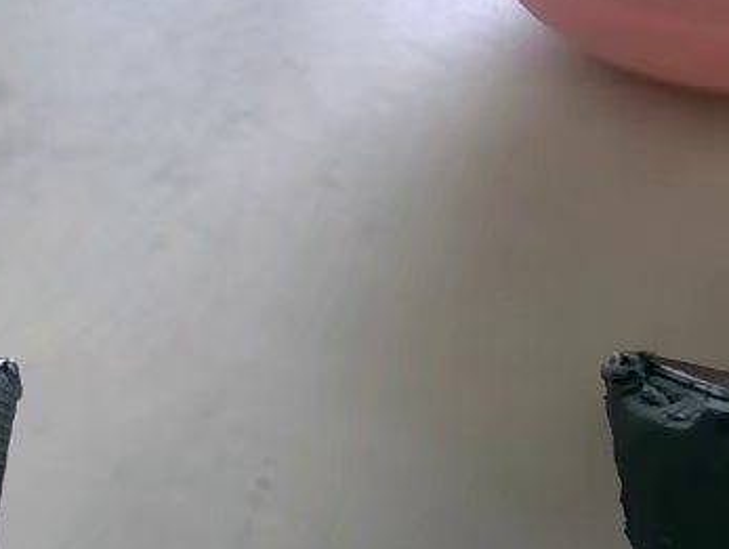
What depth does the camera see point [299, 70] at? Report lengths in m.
0.190 m
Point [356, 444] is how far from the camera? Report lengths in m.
0.126 m
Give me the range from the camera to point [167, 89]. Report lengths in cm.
19.3 cm
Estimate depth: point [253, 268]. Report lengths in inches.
6.0 in
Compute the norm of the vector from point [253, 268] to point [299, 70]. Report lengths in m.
0.058 m
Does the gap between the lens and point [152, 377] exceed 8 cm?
Yes
